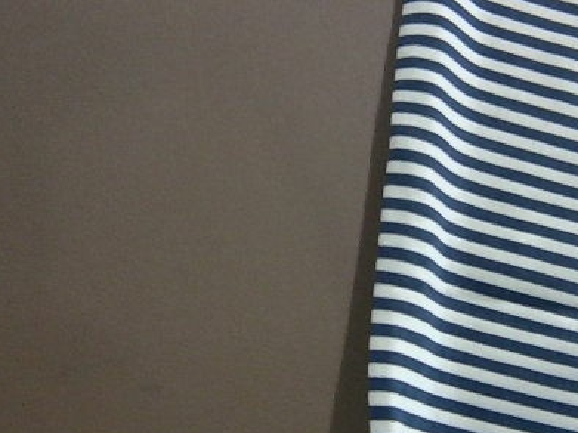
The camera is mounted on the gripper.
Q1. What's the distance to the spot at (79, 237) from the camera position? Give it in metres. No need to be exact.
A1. 0.18

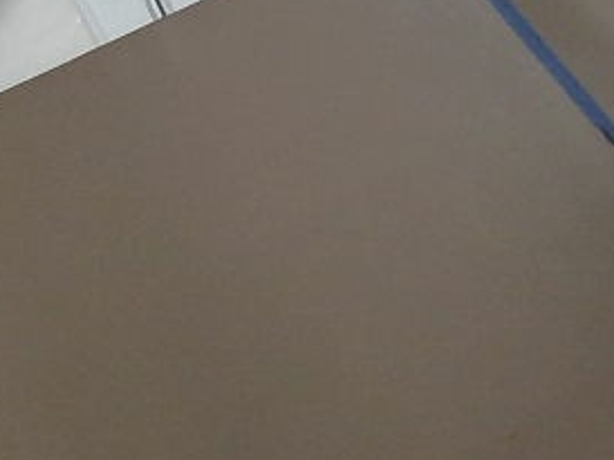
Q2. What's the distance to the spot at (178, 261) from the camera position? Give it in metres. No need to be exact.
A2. 0.57

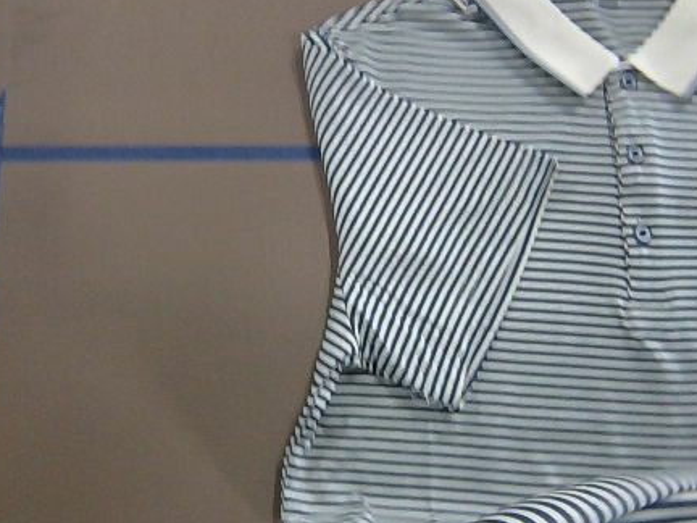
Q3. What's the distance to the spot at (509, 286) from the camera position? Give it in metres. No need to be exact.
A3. 0.47

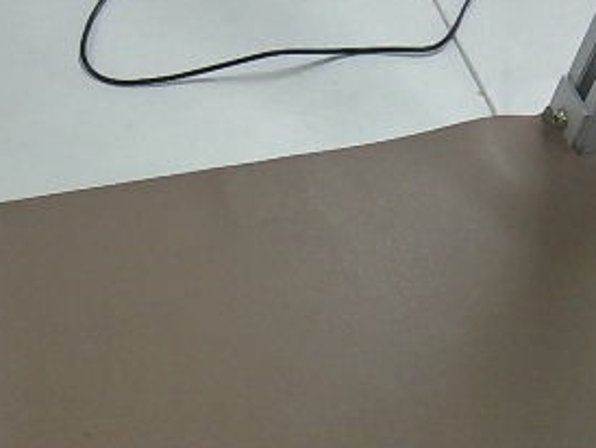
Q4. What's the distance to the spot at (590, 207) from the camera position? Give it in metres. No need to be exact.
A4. 0.47

